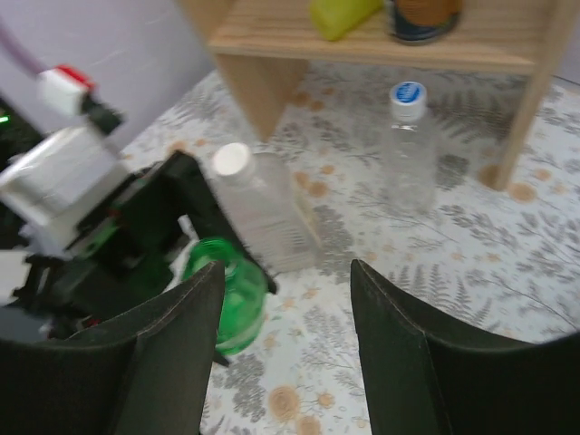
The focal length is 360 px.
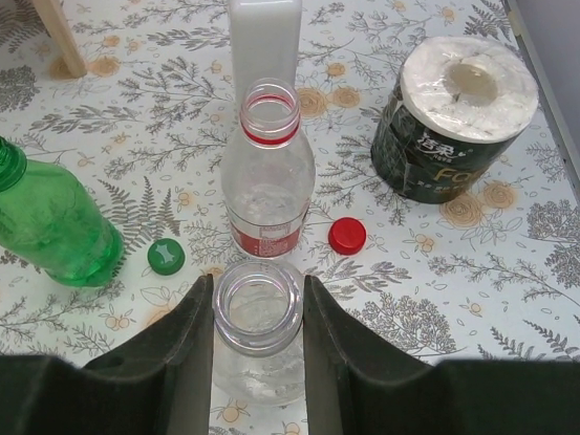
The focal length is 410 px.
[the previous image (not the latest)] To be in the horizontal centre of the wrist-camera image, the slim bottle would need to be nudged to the left.
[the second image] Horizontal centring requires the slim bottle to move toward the right.
